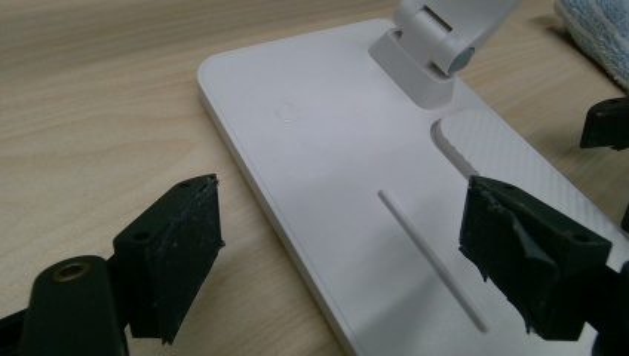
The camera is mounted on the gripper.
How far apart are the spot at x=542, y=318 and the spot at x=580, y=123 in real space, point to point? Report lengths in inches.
About 7.7 inches.
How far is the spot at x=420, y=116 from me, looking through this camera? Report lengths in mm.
Around 152 millimetres.
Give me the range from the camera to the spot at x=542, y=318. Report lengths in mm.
I'd estimate 61 millimetres.
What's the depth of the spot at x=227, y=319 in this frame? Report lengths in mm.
Estimated at 99 millimetres.
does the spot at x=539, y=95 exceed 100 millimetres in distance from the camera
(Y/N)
Y
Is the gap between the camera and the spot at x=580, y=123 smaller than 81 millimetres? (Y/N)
N
